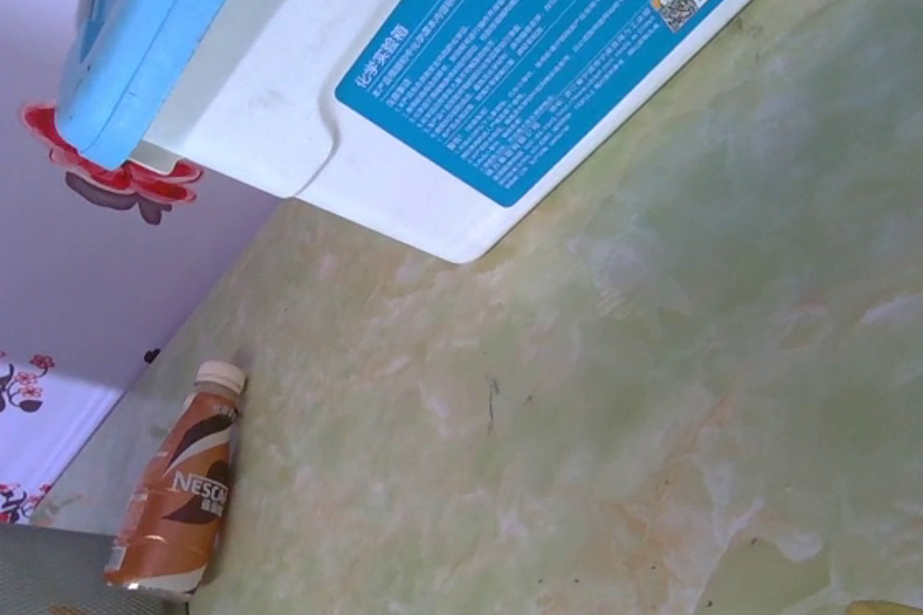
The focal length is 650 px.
How far should the jaws open to grab the orange-brown bottle, in centimetres? -> 5.2 cm
How long is the orange-brown bottle please, in centimetres? -> 16.4 cm
Of the two, the light-blue lid and the blue sticker, which is closest to the camera? -> the light-blue lid
Distance between the orange-brown bottle seen at (164,544) and the blue sticker seen at (488,83) please
Give it in centimetres. -> 33.7 cm
